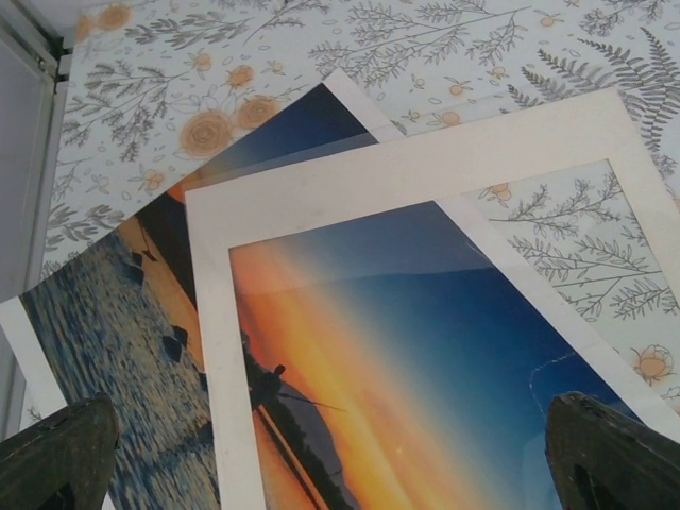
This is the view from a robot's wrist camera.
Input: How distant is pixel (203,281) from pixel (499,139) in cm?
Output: 22.0
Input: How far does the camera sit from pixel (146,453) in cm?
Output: 27.0
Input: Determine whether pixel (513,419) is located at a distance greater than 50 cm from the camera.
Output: No
